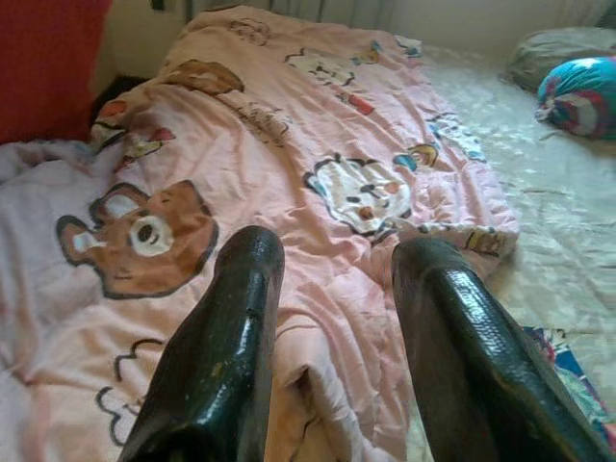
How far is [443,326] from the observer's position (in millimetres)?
67

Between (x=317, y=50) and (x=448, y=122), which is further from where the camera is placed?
(x=317, y=50)

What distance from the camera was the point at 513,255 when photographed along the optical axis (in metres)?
0.611

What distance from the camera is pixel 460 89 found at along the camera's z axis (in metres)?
1.093

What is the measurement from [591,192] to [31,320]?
0.975m

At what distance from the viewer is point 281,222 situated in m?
0.529

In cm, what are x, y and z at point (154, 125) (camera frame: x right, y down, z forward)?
(-25.3, -17.9, 63.7)

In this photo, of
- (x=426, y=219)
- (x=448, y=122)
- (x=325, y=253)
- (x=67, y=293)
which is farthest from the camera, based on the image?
(x=448, y=122)

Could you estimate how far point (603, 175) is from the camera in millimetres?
868

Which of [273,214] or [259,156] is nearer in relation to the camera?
[273,214]

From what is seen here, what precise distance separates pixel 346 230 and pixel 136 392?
32.4 cm

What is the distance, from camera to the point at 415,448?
36.7 cm

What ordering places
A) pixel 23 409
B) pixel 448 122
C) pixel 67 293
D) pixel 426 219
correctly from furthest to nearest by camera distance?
1. pixel 448 122
2. pixel 426 219
3. pixel 67 293
4. pixel 23 409

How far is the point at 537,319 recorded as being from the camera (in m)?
0.522

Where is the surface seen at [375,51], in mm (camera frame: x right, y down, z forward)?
(194, -522, 1099)

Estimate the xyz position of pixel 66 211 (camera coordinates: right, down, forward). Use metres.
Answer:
(-0.278, -0.026, 0.446)

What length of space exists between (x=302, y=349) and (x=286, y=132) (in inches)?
18.09

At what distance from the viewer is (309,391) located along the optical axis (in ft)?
0.955

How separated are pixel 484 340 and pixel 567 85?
1.157m

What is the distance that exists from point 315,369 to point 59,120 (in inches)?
21.83

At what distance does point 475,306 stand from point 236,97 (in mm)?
759

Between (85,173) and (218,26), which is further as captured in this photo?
(218,26)

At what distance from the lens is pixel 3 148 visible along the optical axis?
47.7 cm
